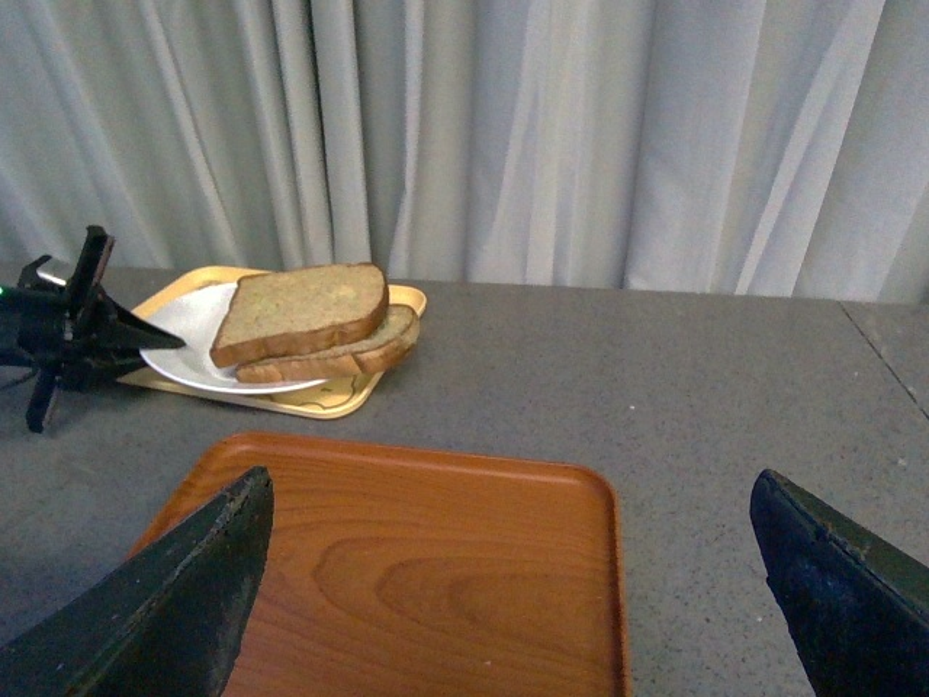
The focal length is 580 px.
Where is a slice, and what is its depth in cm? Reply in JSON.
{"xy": [314, 308], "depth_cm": 47.9}
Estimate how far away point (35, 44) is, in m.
0.615
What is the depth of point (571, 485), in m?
0.422
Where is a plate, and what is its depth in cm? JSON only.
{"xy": [192, 318], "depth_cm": 58.0}
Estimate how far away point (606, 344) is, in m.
0.582
